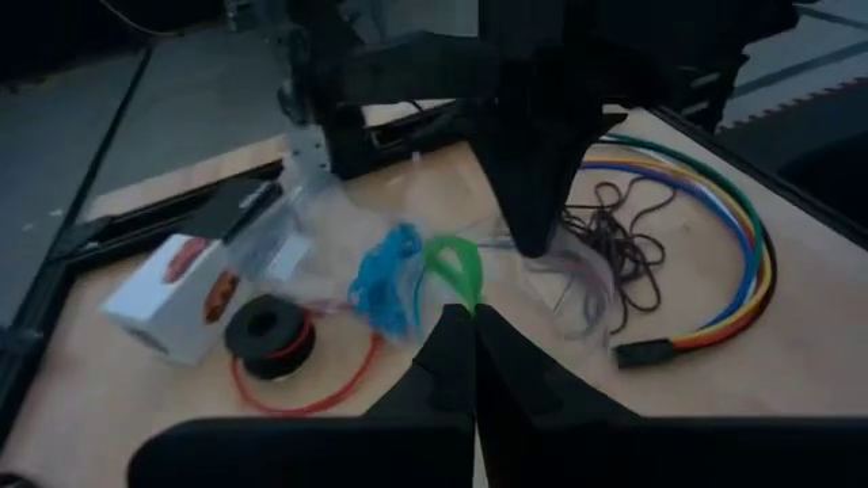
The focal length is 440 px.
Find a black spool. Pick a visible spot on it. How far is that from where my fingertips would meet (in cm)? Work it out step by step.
Where the fingertips would meet: pixel (477, 324), depth ≈ 11.0 cm
Black spool: pixel (266, 330), depth ≈ 36.6 cm
Forward = object depth - fingertip depth = 36.6 - 11.0 = 25.6 cm
Right of the fingertips ≈ -15.3 cm
Down from the fingertips ≈ 5.0 cm
Straight-line distance = √(forward² + right² + down²) = √(25.6² + (-15.3)² + 5.0²) = 30.2 cm
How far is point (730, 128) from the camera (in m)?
1.610
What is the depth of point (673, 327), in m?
0.331
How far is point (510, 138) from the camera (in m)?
0.194
